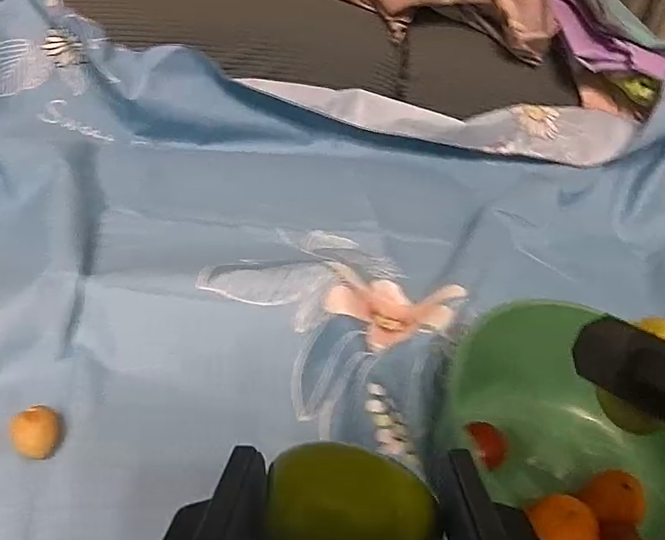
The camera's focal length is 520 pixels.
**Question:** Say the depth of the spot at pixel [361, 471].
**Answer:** Around 3.9in.

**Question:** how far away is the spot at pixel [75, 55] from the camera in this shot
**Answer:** Around 18.6in.

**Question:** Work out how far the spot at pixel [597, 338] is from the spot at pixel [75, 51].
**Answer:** Around 21.5in.

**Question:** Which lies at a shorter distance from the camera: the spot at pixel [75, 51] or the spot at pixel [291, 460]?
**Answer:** The spot at pixel [291, 460].

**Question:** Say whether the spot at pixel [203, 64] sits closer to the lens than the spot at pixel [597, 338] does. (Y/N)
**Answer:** N.

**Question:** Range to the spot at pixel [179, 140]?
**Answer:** Around 21.4in.

